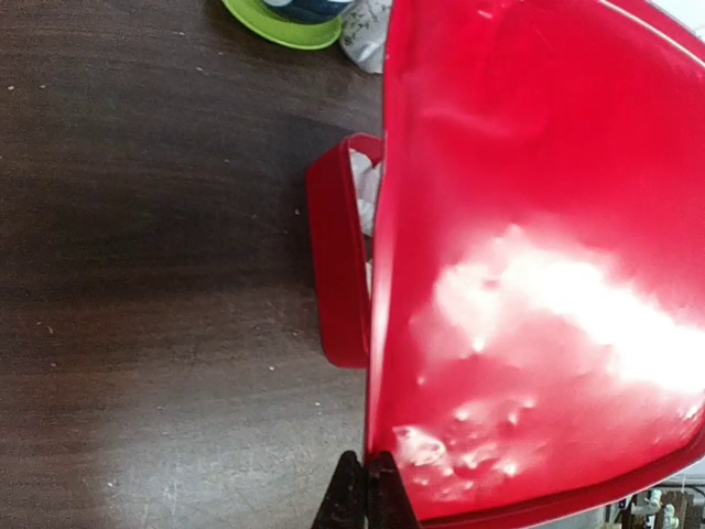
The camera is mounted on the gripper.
Question: Give me the range from the camera to the red lid at (529, 254).
Answer: ~112mm.

Question: Of the two, point (179, 64) and point (396, 320), which is closest to the camera?
Answer: Point (396, 320).

Question: What's the camera depth reading for point (131, 166)?
Answer: ~217mm.

Question: Say which is nearer to the lens: point (282, 380) or point (196, 375).
Answer: Point (196, 375).

Question: What's the depth to point (332, 500)?
Answer: ~68mm.

Question: depth of point (414, 176)
Answer: ~109mm.

